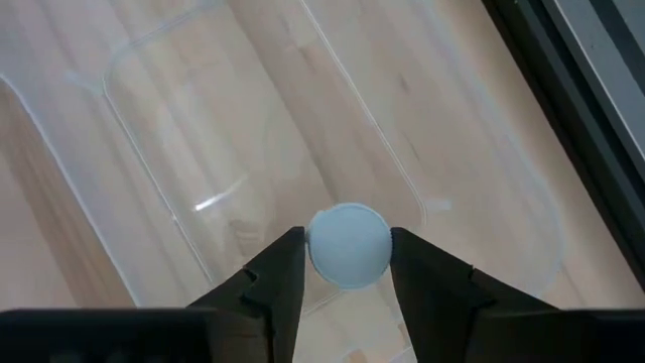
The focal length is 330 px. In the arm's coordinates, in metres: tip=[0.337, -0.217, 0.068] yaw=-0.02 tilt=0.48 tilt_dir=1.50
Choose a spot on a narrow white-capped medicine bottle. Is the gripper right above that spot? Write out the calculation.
Narrow white-capped medicine bottle: pixel (347, 245)
Going straight down, the gripper lands at: (348, 238)
Error right in the picture ≈ -0.001 m
Error up in the picture ≈ -0.003 m
Picture right, in the arm's axes = (cos(yaw), sin(yaw)) = (cos(-0.02), sin(-0.02)) = (1.000, -0.020)
Picture up, in the arm's axes = (-sin(yaw), cos(yaw)) = (0.020, 1.000)
Move = error right * picture right + error up * picture up = -0.001 * (1.000, -0.020) + (-0.003) * (0.020, 1.000) = (-0.001, -0.003) m
Target = tip + move = (0.337, -0.217) + (-0.001, -0.003) = (0.336, -0.220) m
Distance to move = sqrt((-0.001)^2 + (-0.003)^2) = 0.003 m
Lined up (within 0.02 m)? 0.003 < 0.02, so yes
